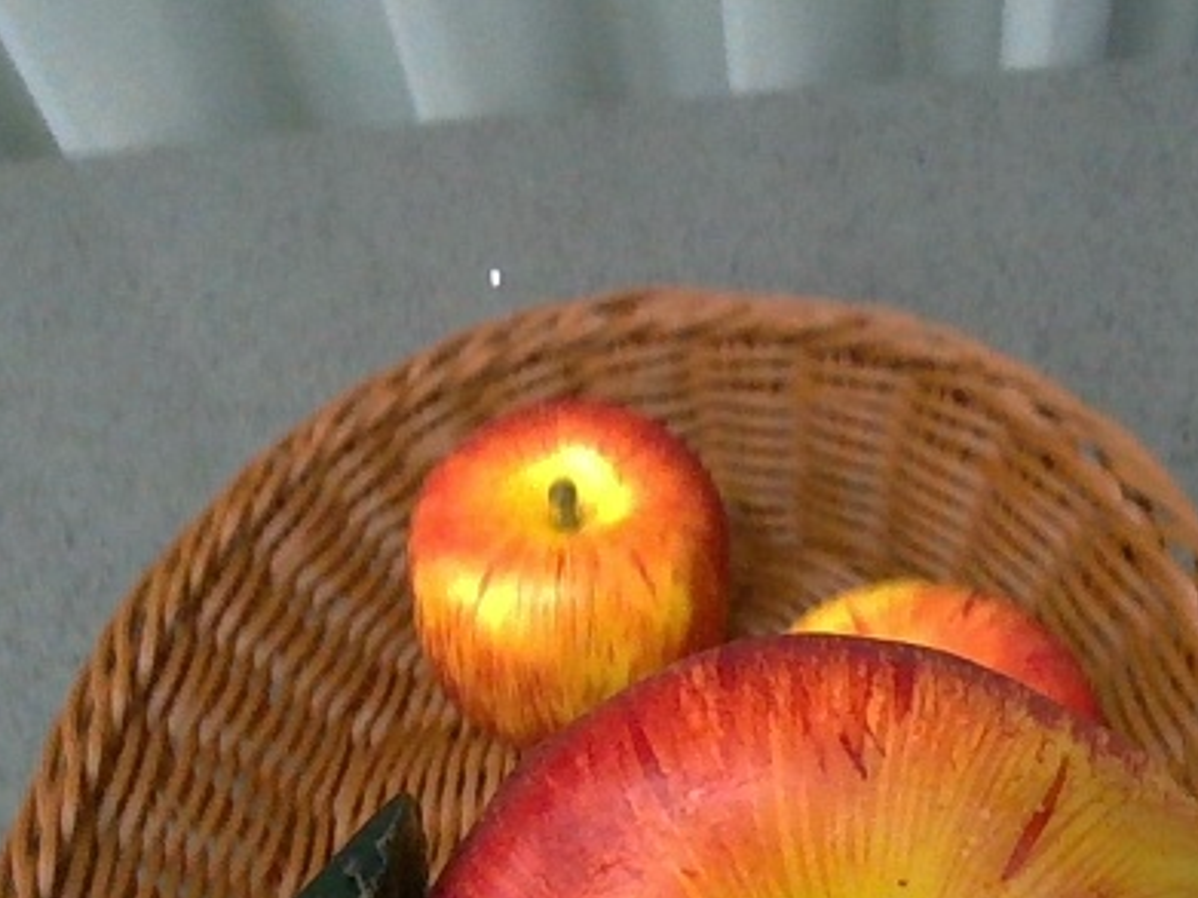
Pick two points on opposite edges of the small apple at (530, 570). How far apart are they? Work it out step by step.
Actual size: about 6.7 cm
Edges: (417, 632), (705, 476)
Size in the image = sqrt((705 - 417)^2 + (632 - 476)^2) = 328 px
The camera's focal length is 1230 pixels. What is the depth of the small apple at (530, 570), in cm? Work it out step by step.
Depth = focal length * actual size / size in the image = 1230 * 6.7 / 328 = 25.1 cm
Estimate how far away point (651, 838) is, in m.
0.08
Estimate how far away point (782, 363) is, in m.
0.30
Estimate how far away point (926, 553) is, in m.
0.29
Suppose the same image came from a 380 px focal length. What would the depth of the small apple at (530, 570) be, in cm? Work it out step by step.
Depth = focal length * actual size / size in the image = 380 * 6.7 / 328 = 7.8 cm
